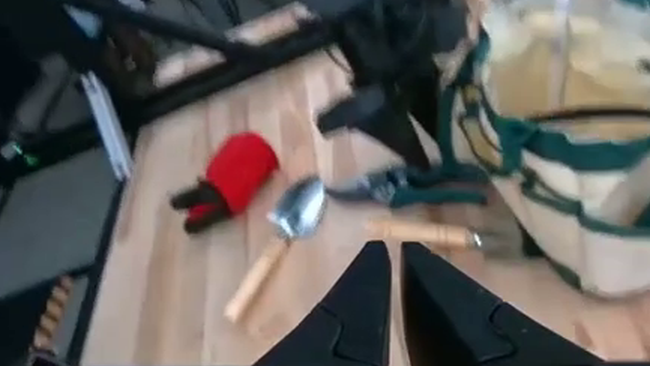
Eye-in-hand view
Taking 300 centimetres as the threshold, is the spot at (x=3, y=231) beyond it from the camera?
no
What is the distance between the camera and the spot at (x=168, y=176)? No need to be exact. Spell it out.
sixty-five centimetres
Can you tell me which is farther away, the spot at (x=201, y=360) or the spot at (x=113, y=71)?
the spot at (x=113, y=71)
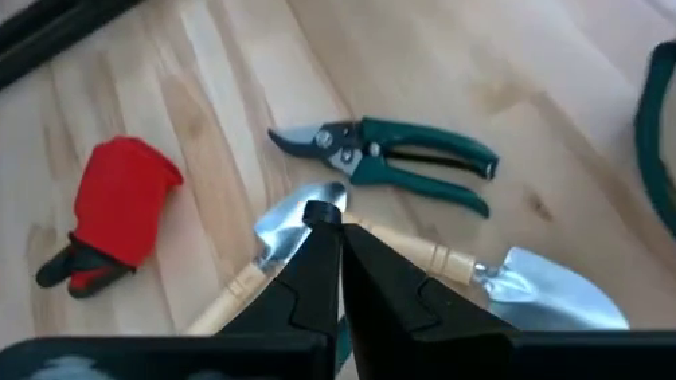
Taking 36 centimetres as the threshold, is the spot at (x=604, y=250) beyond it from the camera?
no
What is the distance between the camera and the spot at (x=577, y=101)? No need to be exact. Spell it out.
twenty-nine centimetres
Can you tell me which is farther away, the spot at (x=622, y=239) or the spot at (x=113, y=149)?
the spot at (x=113, y=149)
